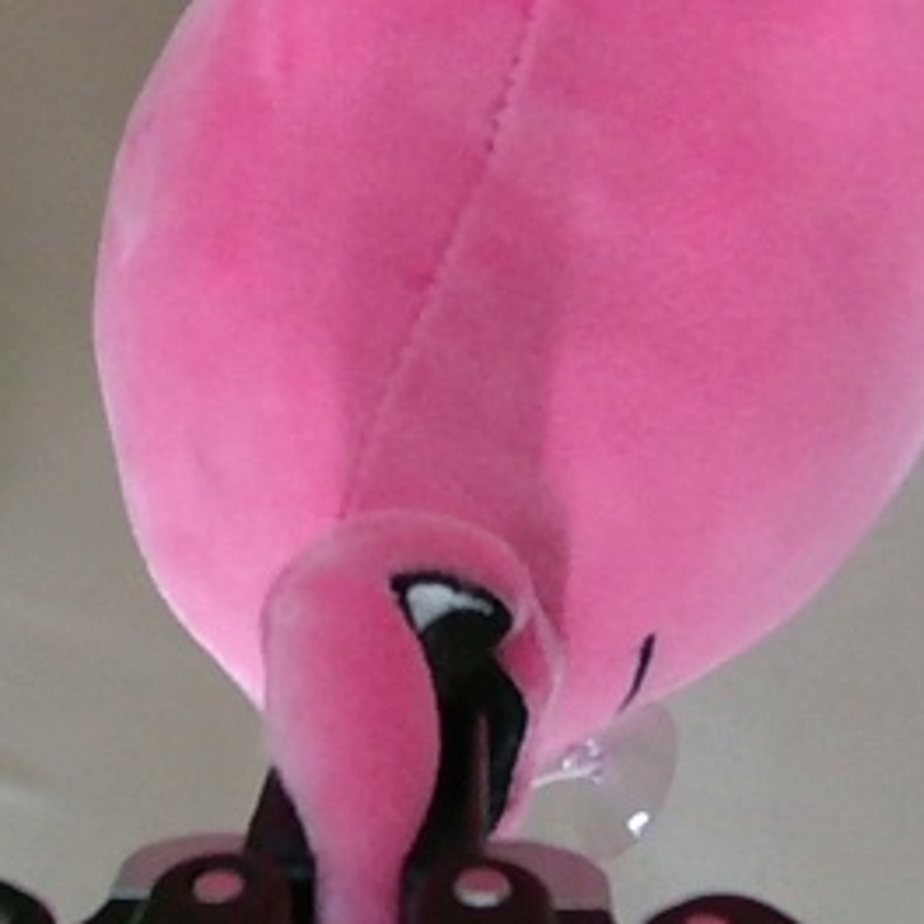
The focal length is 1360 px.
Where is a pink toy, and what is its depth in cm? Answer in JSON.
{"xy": [547, 232], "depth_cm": 17.9}
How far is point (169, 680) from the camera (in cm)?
89.2
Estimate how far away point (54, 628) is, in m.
0.893
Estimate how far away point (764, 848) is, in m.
0.824
